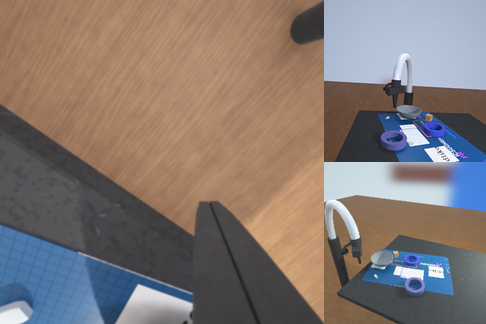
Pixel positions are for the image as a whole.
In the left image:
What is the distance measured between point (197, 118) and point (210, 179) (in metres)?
0.23

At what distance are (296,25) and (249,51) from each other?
13.5 centimetres

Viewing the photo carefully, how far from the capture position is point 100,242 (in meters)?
0.14

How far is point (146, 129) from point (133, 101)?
0.10 metres

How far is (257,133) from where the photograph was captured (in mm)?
764

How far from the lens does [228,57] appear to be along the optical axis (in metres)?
0.69

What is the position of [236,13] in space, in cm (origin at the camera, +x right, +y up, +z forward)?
(22.2, 44.4, 64.6)

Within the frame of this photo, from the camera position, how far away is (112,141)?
30.64 inches

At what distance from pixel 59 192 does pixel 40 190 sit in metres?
0.01

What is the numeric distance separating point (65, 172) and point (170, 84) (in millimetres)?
646

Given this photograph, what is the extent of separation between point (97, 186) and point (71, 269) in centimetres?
6.3

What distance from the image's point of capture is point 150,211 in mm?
159

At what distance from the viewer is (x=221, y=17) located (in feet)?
2.13

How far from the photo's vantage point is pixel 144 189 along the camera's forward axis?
33.07 inches

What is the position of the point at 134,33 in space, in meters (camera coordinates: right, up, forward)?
(-0.084, 0.394, 0.666)

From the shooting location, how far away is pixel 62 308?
163mm

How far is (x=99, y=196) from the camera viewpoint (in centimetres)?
13.4

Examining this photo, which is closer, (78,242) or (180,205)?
(78,242)

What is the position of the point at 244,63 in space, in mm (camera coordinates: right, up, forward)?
(263, 314, 691)

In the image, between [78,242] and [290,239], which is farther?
[290,239]
